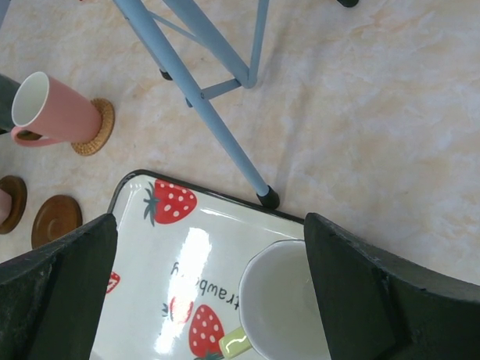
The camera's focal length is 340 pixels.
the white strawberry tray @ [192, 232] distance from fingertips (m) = 0.264
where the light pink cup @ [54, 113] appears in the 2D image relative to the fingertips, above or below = above
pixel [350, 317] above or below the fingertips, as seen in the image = below
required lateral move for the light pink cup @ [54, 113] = left
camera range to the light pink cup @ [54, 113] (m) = 0.458
